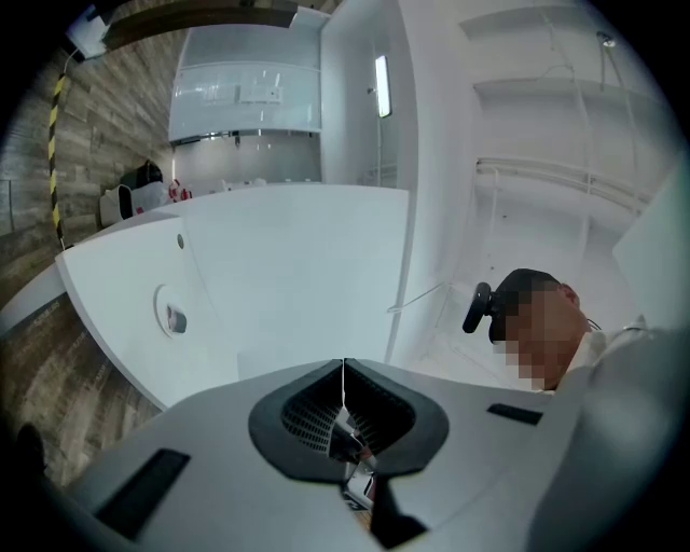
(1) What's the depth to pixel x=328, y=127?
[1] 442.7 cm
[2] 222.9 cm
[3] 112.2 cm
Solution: 2
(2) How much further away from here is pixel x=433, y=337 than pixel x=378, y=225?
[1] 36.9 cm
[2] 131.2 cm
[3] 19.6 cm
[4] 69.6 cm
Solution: 2
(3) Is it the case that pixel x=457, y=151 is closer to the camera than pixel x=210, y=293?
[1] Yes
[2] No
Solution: 2
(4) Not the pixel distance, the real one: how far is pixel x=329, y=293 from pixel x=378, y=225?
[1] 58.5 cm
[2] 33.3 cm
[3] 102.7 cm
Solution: 1
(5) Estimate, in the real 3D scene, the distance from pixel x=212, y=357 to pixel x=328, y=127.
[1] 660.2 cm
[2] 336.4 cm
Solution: 2
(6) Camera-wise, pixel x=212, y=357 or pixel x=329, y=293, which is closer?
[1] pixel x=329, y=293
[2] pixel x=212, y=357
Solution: 2
